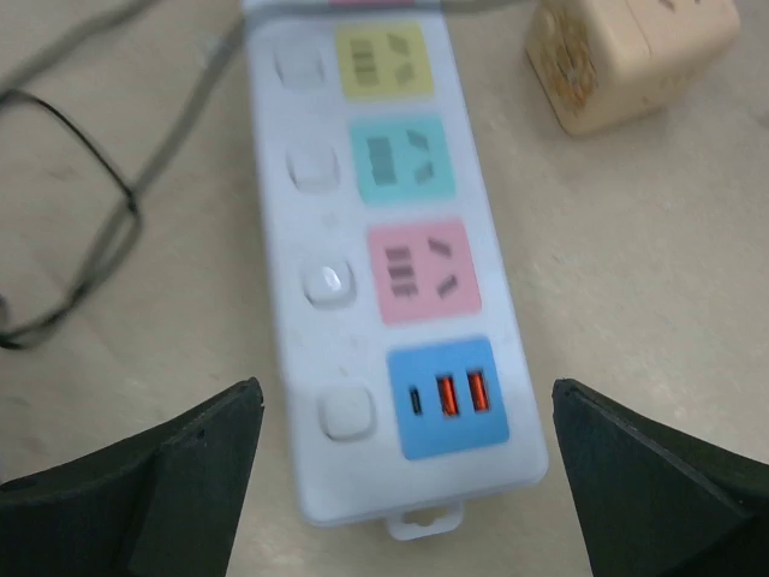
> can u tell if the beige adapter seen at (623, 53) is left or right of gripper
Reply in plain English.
With respect to the fingers, the beige adapter seen at (623, 53) is located on the right.
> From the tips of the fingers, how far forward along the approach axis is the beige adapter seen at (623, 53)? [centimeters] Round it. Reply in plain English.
The approach-axis offset between the TCP and the beige adapter seen at (623, 53) is 11 centimeters.
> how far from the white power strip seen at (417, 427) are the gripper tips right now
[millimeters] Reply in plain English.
The distance from the fingertips to the white power strip seen at (417, 427) is 18 millimeters.
